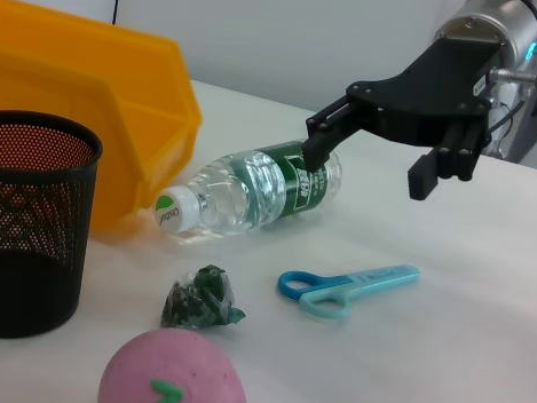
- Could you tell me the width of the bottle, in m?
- Approx. 0.058 m
